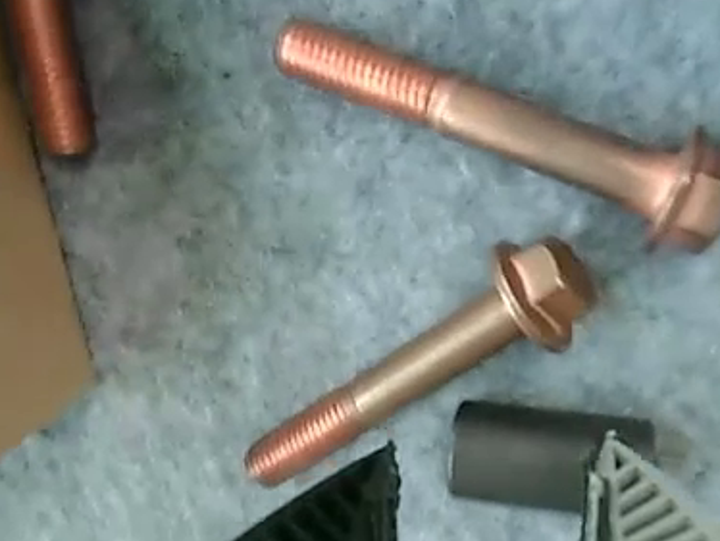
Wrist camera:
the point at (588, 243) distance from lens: 14.4cm
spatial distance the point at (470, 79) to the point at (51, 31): 7.1cm
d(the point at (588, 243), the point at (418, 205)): 3.0cm
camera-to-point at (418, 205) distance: 15.0cm
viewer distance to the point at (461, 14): 14.0cm
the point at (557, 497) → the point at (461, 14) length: 8.1cm
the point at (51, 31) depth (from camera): 15.4cm
